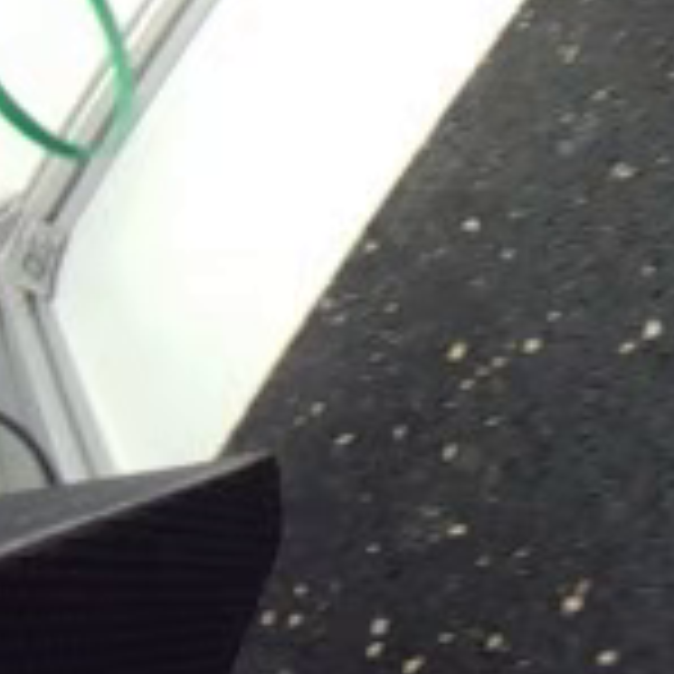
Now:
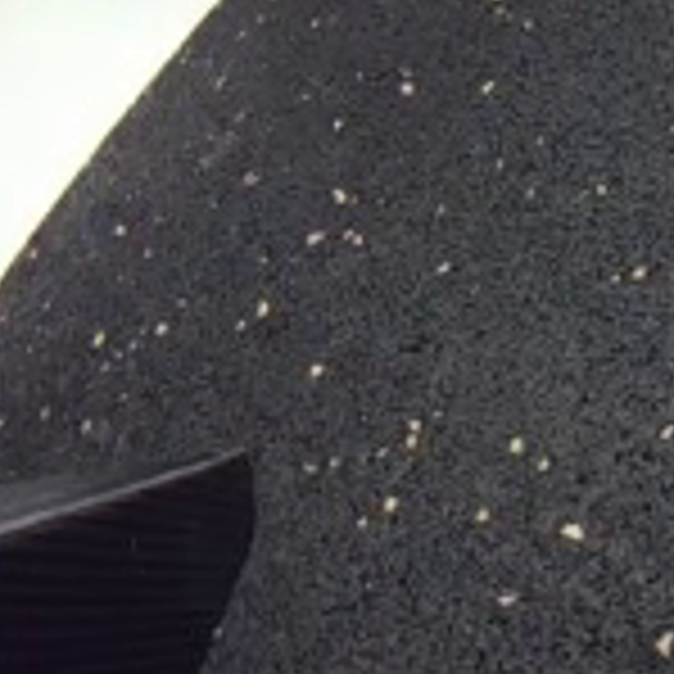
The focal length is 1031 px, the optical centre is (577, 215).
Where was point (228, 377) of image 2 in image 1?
[617, 408]
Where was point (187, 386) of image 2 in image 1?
[569, 415]
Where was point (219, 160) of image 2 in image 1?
[581, 147]
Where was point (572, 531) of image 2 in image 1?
out of view
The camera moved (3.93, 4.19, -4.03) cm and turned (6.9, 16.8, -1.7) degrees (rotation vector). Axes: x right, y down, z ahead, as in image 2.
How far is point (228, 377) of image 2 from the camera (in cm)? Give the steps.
Match in image 1: (617, 408)
Lens distortion: too large to triangulate
Depth by eye ≈ 34.5 cm
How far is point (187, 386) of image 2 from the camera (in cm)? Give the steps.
Match in image 1: (569, 415)
Lens distortion: too large to triangulate
Depth by eye ≈ 35.0 cm
